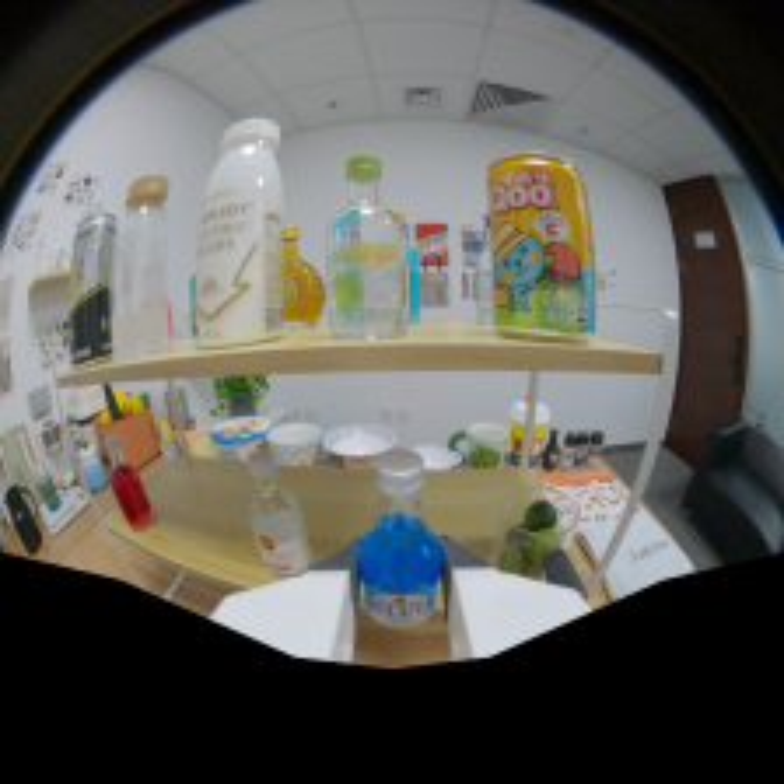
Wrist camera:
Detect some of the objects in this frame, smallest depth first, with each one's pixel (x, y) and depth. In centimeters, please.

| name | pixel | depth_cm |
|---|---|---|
| yellow beverage can | [540, 232] | 10.7 |
| clear glass bottle | [365, 271] | 12.5 |
| white plastic bottle | [239, 281] | 13.3 |
| clear glass bottle | [278, 526] | 17.7 |
| clear glass bottle | [484, 264] | 21.9 |
| clear glass bottle | [302, 285] | 24.2 |
| white bowl | [355, 446] | 59.7 |
| clear glass bottle | [568, 446] | 59.9 |
| white bowl | [435, 456] | 63.1 |
| green potted plant | [243, 393] | 133.5 |

